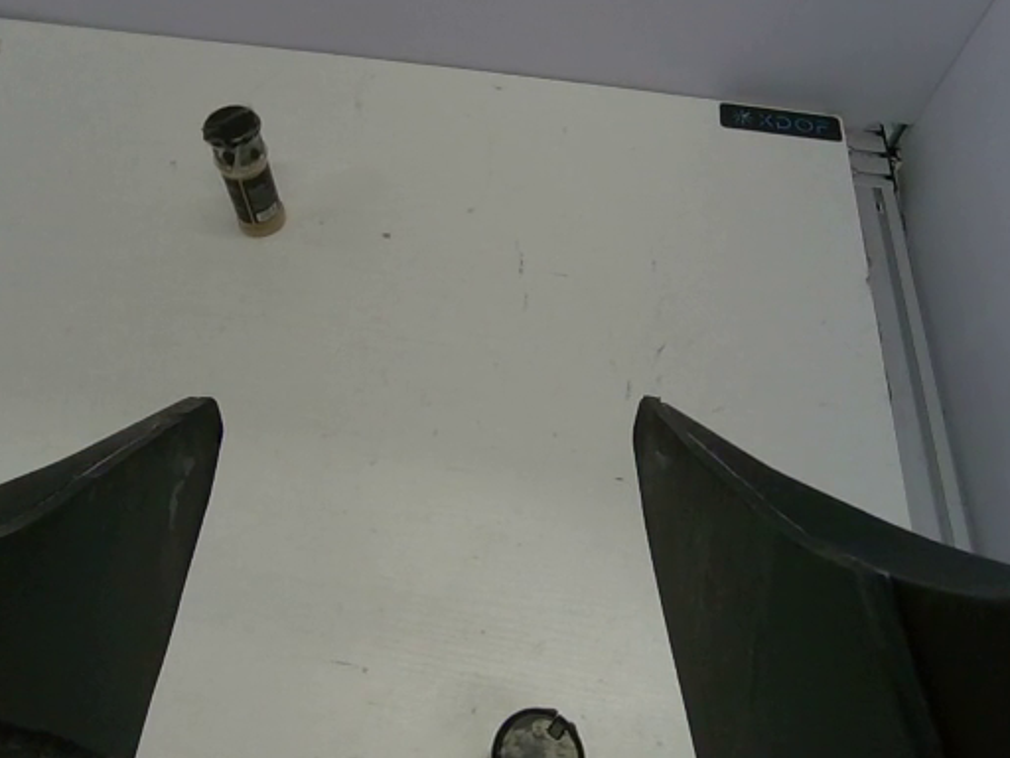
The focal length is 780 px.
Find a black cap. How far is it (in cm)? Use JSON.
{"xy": [233, 123], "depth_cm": 54.9}
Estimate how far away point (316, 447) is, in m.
0.527
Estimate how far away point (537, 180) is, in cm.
66.6
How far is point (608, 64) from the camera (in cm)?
71.6
